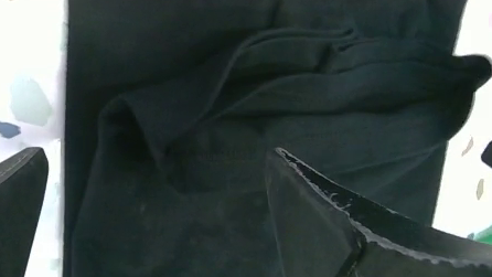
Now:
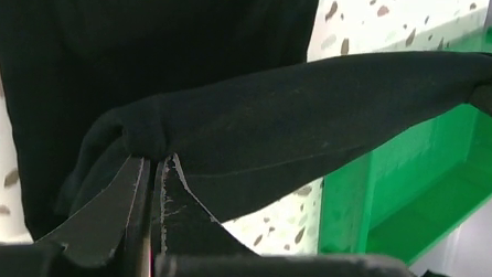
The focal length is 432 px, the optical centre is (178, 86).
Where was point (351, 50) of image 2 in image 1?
[487, 192]
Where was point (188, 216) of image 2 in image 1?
on the gripper
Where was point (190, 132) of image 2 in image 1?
moved
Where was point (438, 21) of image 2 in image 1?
out of view
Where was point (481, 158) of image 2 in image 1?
out of view
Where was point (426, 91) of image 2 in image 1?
out of view
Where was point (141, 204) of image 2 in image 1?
on the gripper
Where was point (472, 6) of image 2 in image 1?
out of view
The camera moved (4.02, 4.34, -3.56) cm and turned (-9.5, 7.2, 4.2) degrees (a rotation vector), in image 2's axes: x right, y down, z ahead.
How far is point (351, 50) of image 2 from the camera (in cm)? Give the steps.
Match in image 1: (487, 192)
Lens distortion: too large to triangulate
Estimated depth: about 42.0 cm
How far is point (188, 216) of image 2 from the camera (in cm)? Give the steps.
Match in image 1: it moves with the camera, so can't triangulate
Estimated depth: about 8.7 cm
